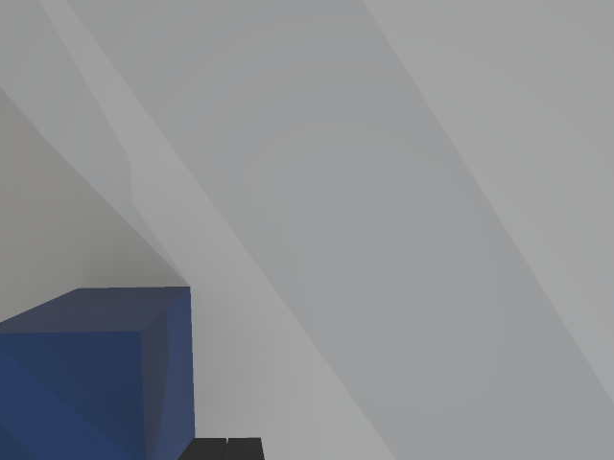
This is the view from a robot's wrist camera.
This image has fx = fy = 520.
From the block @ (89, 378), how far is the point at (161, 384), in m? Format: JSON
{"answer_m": 0.019}
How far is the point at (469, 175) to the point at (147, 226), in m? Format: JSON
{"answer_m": 0.094}
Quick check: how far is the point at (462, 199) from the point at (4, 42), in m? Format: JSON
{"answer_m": 0.138}
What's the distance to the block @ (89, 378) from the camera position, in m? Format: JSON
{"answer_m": 0.104}
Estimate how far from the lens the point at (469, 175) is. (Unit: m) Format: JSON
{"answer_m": 0.152}
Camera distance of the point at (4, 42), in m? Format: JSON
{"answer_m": 0.146}
